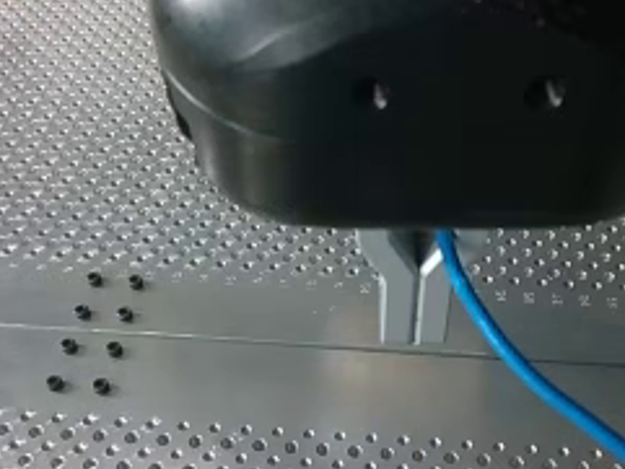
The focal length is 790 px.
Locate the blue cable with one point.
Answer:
(561, 405)

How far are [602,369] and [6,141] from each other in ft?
1.702

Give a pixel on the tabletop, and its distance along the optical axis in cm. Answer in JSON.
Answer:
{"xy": [60, 185], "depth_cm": 65.8}

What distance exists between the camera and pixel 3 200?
0.645 m

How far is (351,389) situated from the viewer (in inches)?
20.17

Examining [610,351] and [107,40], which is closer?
[610,351]

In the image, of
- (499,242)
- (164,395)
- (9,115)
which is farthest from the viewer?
(9,115)

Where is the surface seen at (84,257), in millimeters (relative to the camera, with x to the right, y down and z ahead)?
(-170, 18, 602)

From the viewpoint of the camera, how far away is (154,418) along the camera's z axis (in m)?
0.502

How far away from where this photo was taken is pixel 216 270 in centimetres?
58.8

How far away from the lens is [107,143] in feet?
2.275

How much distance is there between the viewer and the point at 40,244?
0.611 metres

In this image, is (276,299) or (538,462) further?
(276,299)

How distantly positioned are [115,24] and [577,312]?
542mm

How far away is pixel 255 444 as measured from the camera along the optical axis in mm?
488

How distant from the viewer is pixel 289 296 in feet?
1.868

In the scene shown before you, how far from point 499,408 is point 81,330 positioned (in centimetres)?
28.9

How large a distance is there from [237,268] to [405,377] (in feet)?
0.509

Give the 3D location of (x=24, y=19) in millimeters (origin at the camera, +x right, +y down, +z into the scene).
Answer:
(-289, -216, 831)
